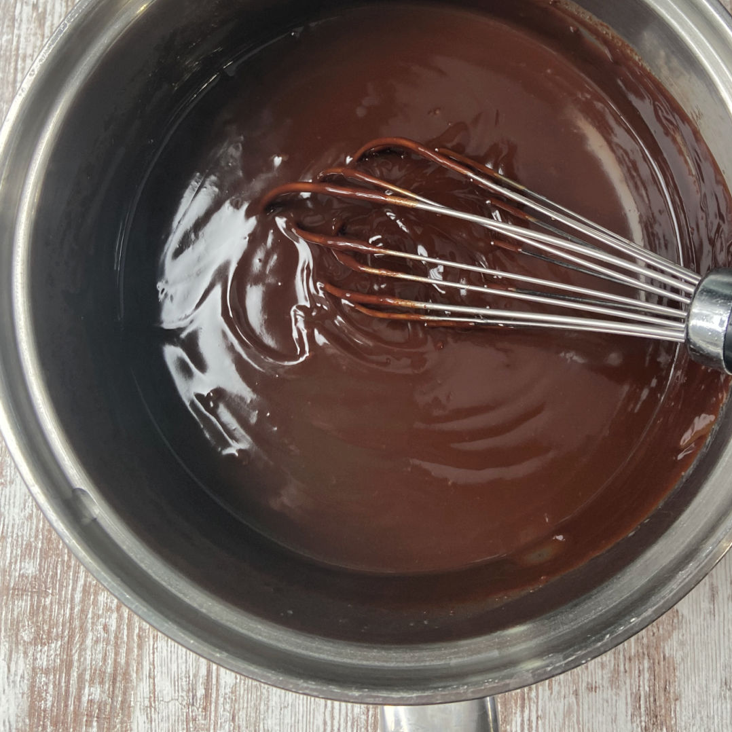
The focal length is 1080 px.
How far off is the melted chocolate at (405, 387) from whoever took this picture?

27.4 centimeters.

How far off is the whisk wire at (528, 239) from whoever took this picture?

24.7 centimeters.

